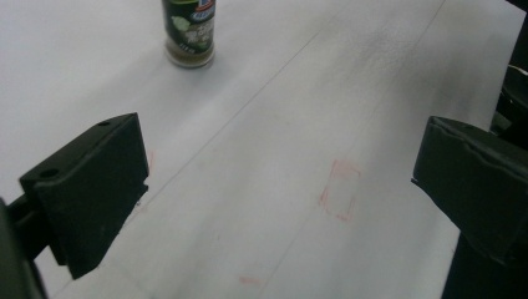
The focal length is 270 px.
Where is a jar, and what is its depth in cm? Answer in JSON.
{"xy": [188, 33], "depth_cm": 19.2}
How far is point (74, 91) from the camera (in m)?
0.197
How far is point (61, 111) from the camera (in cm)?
18.9
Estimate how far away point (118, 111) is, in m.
0.199
